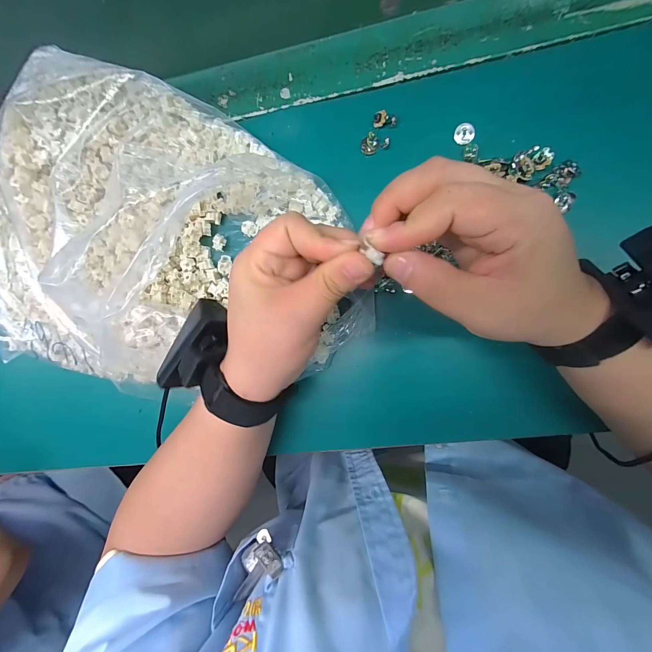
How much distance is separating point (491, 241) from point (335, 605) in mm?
222

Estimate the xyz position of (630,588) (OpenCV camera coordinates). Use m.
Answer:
(0.160, 0.138, 0.162)

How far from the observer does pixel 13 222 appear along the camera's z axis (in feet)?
0.834

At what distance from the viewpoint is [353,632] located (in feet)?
0.567

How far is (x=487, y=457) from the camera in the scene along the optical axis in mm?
292

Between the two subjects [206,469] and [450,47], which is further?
[450,47]

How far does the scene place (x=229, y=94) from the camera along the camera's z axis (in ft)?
0.895

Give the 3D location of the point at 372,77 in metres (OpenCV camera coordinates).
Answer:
(0.039, -0.206, 0.255)

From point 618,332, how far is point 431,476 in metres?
0.175

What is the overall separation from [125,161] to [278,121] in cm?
13.7

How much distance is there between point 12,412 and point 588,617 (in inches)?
21.01

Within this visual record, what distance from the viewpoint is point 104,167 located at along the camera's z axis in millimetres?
264

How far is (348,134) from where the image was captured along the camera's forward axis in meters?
0.262

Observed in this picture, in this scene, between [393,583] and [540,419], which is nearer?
[393,583]

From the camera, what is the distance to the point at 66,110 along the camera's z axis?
24.5 cm

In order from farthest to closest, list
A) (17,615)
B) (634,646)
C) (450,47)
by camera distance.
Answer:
(17,615)
(450,47)
(634,646)

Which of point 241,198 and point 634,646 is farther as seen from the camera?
point 241,198

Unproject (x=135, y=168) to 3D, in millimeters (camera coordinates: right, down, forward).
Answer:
(-167, -137, 268)

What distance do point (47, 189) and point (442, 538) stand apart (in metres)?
0.412

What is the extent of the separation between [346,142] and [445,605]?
1.113 ft

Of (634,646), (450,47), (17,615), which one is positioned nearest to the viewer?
(634,646)

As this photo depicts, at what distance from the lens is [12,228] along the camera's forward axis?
0.840 ft

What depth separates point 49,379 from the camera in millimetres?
389
